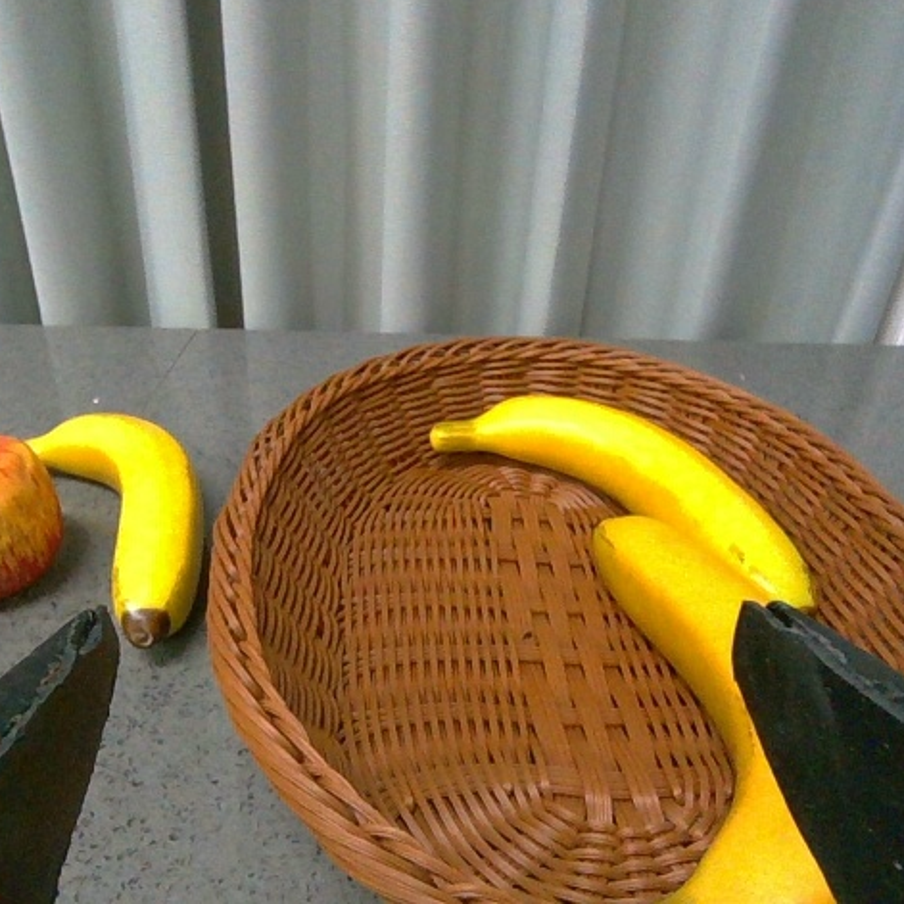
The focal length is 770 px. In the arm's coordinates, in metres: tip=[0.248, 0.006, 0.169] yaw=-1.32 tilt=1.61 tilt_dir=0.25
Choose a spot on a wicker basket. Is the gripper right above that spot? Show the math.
Wicker basket: pixel (440, 688)
Going straight down, the gripper lands: below the picture
Error right in the picture: about 0.024 m
Error up in the picture: about 0.132 m
Picture right, in the arm's axes = (cos(yaw), sin(yaw)) = (cos(-1.32), sin(-1.32)) = (0.248, -0.969)
Picture up, in the arm's axes = (-sin(yaw), cos(yaw)) = (0.969, 0.248)
Move = error right * picture right + error up * picture up = 0.024 * (0.248, -0.969) + 0.132 * (0.969, 0.248) = (0.134, 0.009) m
Target = tip + move = (0.248, 0.006) + (0.134, 0.009) = (0.382, 0.015) m
Distance to move = sqrt(0.134^2 + 0.009^2) = 0.134 m
Lined up (within 0.02 m)? 0.134 >= 0.02, so no
